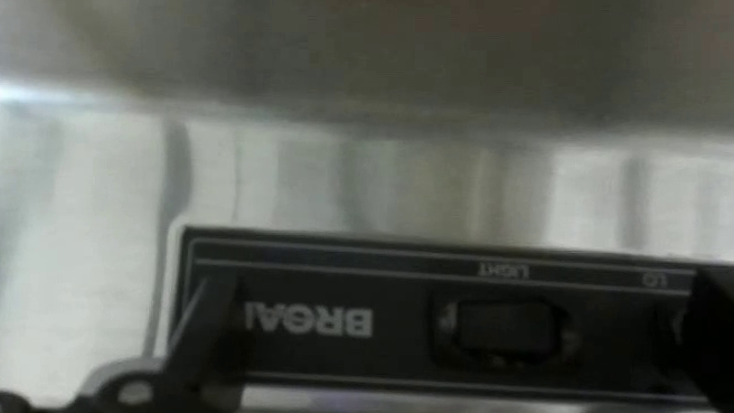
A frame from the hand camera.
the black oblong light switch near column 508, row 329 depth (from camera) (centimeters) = 16.5
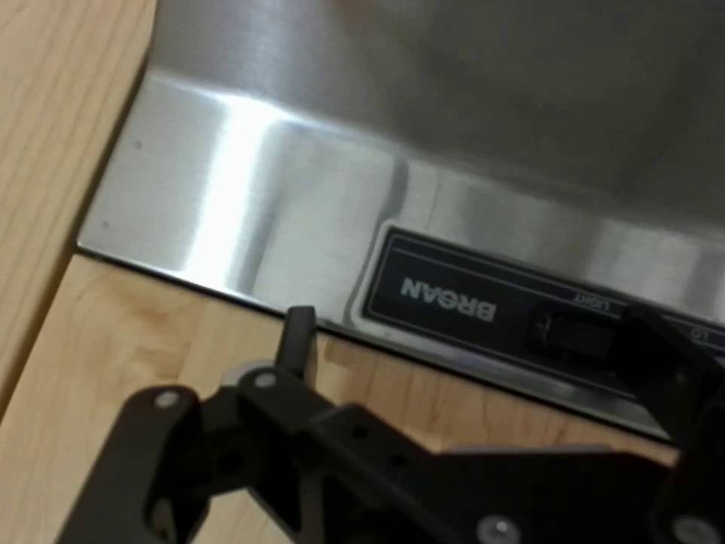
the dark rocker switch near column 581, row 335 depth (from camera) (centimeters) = 16.3
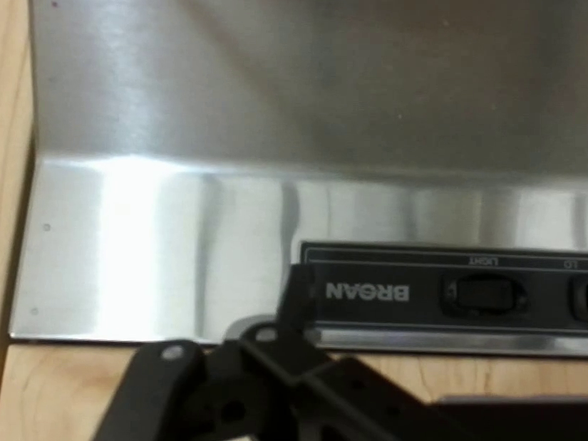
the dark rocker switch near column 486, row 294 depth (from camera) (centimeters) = 17.6
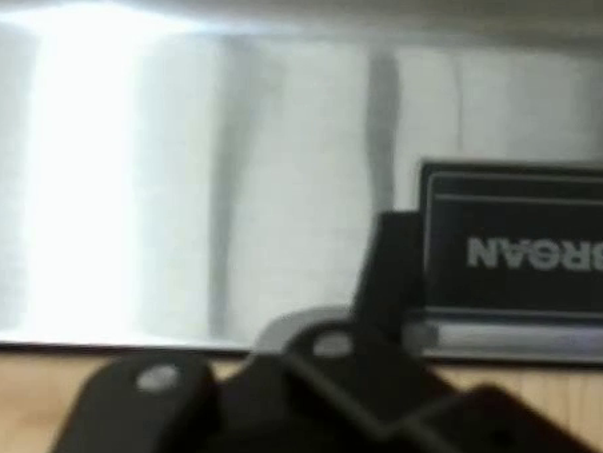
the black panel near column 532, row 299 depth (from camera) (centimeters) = 18.1
